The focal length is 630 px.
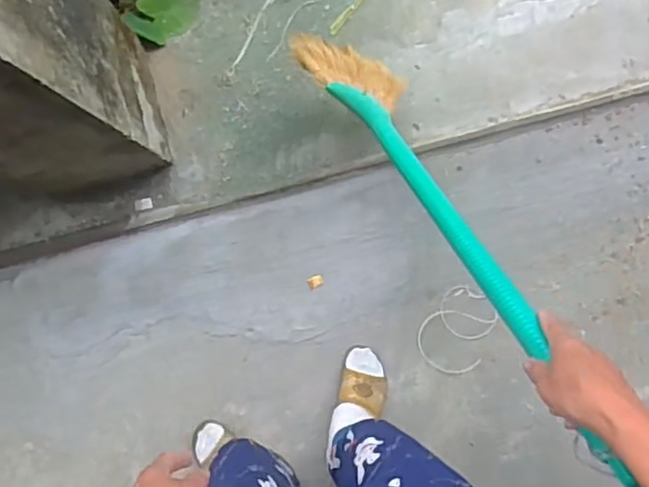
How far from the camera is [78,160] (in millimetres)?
994

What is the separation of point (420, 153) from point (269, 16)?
1.297ft

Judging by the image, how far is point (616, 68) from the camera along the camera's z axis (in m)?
1.19

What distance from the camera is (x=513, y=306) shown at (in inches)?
25.01

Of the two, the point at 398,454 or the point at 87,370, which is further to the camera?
the point at 87,370

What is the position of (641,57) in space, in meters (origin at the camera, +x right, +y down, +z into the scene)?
(0.595, -0.352, 1.181)

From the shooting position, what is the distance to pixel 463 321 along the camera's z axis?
1211 millimetres

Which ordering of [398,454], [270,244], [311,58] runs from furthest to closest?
[270,244] > [311,58] > [398,454]

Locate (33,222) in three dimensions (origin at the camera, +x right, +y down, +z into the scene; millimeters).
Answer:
(-554, -40, 1188)

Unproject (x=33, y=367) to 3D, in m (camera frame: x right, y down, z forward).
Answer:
(-0.550, 0.233, 1.192)

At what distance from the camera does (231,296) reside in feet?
3.91

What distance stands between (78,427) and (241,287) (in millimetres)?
400

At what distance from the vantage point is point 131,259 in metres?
1.18

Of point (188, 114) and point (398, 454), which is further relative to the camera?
point (188, 114)

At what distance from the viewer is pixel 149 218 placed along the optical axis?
1.18 metres

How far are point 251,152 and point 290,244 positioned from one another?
0.633 feet

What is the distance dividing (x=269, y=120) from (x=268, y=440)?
23.71 inches

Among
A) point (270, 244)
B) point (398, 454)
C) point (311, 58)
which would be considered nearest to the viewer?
point (398, 454)

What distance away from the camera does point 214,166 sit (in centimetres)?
119.7

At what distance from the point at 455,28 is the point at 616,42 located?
0.997 feet

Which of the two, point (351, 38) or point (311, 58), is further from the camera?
point (351, 38)

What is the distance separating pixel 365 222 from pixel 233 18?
47.0cm

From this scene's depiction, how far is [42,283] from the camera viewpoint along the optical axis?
1.19 m
